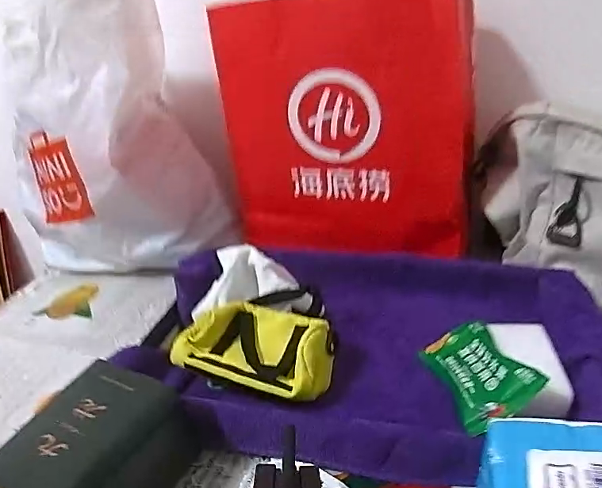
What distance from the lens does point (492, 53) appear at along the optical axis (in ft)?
1.554

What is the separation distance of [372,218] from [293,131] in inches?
4.32

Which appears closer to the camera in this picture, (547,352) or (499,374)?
(499,374)

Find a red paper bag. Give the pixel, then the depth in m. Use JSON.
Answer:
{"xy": [340, 125], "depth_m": 0.435}

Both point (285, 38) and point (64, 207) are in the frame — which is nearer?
point (285, 38)

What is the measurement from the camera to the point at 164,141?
1.565 ft

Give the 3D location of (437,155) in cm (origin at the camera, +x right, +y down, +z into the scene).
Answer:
(11.8, -8.1, 41.6)

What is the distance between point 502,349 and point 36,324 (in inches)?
17.60

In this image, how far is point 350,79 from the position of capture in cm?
41.4

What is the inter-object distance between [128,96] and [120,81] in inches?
0.69

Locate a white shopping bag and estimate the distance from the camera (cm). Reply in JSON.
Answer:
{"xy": [86, 149], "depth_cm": 43.3}

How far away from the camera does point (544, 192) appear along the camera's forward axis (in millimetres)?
409

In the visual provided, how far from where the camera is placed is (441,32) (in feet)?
1.219

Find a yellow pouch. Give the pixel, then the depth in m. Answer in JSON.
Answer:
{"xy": [253, 355], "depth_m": 0.334}

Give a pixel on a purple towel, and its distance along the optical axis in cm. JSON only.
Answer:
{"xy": [396, 386], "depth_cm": 32.8}

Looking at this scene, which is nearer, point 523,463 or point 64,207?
point 523,463

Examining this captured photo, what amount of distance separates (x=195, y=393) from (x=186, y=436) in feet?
0.209

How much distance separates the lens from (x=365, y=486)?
25.7 cm

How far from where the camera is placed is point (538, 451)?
0.654ft

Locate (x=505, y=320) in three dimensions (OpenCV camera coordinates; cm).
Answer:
(17.4, 5.9, 38.7)

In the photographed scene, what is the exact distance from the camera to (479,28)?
467 millimetres

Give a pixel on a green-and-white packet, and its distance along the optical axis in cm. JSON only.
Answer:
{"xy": [491, 371], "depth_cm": 28.8}
